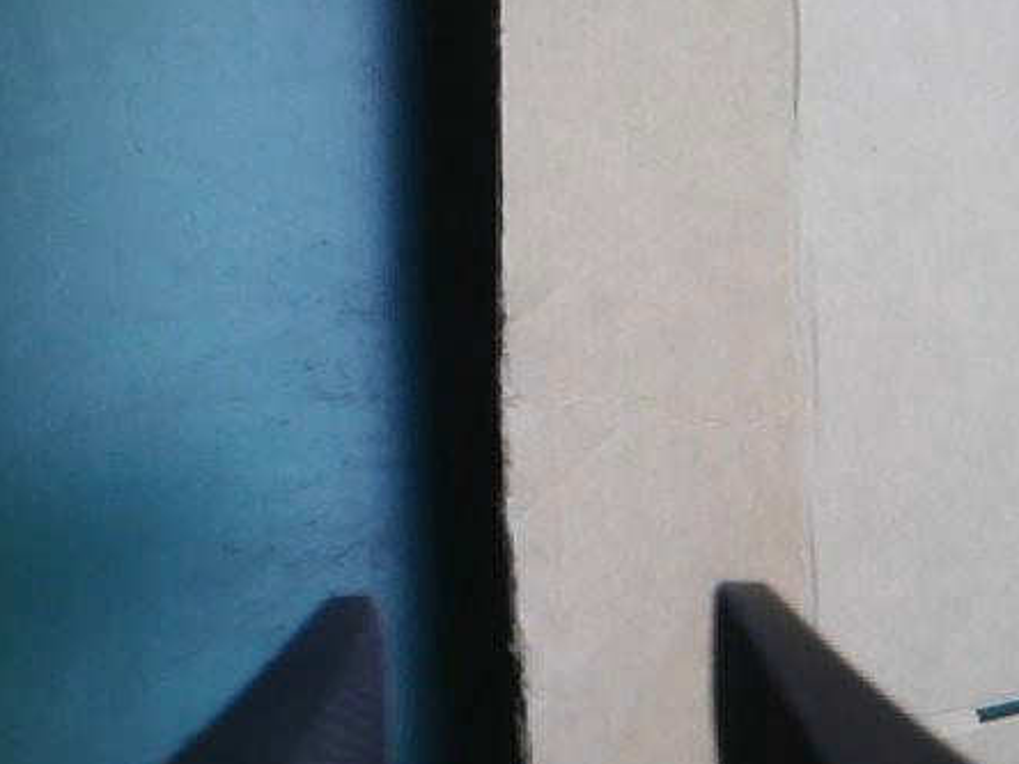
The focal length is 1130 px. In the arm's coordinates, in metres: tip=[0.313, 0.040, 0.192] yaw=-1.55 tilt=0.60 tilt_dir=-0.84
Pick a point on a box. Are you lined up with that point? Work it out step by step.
Box: at (960, 340)
Going straight down, the gripper lands at: (276, 549)
Gap right in the image: about 0.187 m
Gap up in the image: about 0.040 m
Image right, in the arm's axes = (cos(yaw), sin(yaw)) = (cos(-1.55), sin(-1.55)) = (0.021, -1.000)
Image up, in the arm's axes = (-sin(yaw), cos(yaw)) = (1.000, 0.021)
Move = gap right * image right + gap up * image up = 0.187 * (0.021, -1.000) + 0.040 * (1.000, 0.021) = (0.044, -0.186) m
Target = tip + move = (0.313, 0.040) + (0.044, -0.186) = (0.357, -0.146) m
Length of the move = sqrt(0.044^2 + (-0.186)^2) = 0.191 m
Lined up (within 0.02 m)? 0.191 >= 0.02, so no
